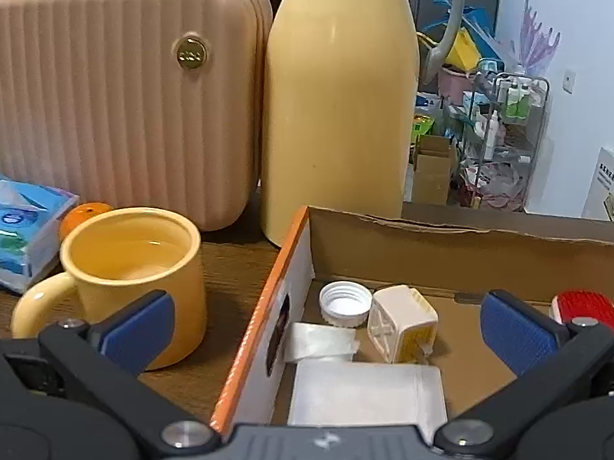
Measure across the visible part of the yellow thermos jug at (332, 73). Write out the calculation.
Actual span ≈ 13.1 cm
Endpoints: (266, 63), (417, 87)
Span in the image = √((417 - 266)² + (87 - 63)²) = 153 px
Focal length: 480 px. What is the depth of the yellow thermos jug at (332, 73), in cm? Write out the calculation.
Depth = focal length × actual span / span in the image = 480 × 13.1 / 153 = 41.1 cm
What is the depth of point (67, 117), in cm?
38.9
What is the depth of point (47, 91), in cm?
37.9
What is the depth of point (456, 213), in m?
0.53
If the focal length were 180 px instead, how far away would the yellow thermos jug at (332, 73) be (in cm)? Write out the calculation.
Depth = focal length × actual span / span in the image = 180 × 13.1 / 153 = 15.4 cm
